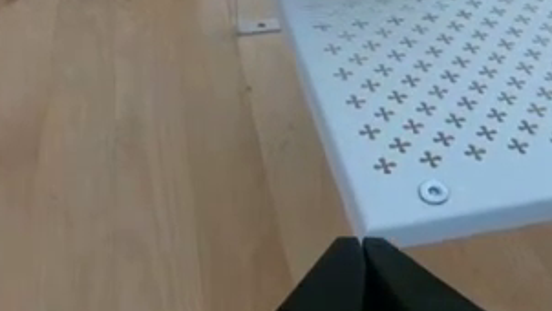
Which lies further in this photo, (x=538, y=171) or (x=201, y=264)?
(x=201, y=264)

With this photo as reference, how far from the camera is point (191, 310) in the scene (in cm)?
30.5

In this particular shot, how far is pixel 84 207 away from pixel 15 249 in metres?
0.044

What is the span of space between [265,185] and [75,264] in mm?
117

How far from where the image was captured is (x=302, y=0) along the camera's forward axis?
258 mm

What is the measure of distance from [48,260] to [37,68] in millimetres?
177

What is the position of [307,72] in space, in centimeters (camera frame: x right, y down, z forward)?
(1.2, -3.1, 22.4)

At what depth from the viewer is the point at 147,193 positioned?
0.361m

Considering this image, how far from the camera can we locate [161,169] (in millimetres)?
374

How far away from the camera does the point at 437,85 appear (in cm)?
21.8

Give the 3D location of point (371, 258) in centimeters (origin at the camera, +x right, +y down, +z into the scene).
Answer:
(1.5, 1.6, 9.3)

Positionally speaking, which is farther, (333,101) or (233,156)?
(233,156)

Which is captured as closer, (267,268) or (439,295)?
(439,295)

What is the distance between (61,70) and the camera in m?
0.442

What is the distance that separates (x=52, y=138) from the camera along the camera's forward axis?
393 mm

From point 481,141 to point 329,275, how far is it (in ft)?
0.422

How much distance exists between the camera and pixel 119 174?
1.214ft

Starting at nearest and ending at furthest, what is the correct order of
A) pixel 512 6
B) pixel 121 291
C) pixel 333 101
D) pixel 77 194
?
pixel 333 101 < pixel 512 6 < pixel 121 291 < pixel 77 194

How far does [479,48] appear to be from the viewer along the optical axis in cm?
23.5

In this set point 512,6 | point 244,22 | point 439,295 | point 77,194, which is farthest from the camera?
point 244,22

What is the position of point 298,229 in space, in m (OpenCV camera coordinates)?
(0.014, 0.043, 0.341)

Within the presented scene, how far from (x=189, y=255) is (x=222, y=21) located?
0.757ft

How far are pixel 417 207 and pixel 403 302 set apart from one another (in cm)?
10.5
